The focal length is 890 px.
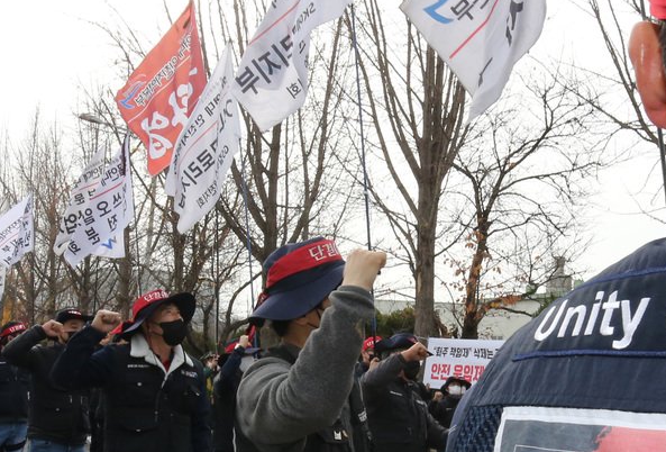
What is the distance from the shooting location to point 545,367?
0.98 meters

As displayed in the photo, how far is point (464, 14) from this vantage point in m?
5.04

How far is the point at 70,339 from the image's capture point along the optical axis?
18.1ft

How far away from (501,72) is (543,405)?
408 centimetres

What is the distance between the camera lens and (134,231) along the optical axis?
75.0ft

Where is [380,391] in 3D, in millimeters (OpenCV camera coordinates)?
(311, 1091, 5783)

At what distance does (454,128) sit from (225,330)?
1491 centimetres

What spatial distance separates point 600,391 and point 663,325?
0.09 metres

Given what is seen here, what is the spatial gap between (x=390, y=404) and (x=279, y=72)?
2555 millimetres

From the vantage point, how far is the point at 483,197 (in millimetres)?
22423

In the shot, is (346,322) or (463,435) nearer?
(463,435)

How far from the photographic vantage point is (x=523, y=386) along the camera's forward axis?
3.26 feet

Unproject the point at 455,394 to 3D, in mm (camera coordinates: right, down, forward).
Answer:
(1361, 1868, 9753)

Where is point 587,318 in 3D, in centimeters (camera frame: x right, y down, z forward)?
(28, 10, 96)

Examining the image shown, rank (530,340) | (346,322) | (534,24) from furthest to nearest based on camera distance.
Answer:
(534,24), (346,322), (530,340)

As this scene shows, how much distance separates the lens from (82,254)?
10.3 metres

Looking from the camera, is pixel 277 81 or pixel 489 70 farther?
pixel 277 81

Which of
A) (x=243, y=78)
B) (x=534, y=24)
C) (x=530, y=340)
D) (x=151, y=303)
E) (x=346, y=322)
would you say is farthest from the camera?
(x=243, y=78)

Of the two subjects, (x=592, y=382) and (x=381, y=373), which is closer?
(x=592, y=382)

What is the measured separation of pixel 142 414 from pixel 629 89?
216 inches

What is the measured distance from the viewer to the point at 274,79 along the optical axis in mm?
6717

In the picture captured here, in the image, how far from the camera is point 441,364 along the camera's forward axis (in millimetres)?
9843

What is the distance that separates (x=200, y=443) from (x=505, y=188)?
57.6ft
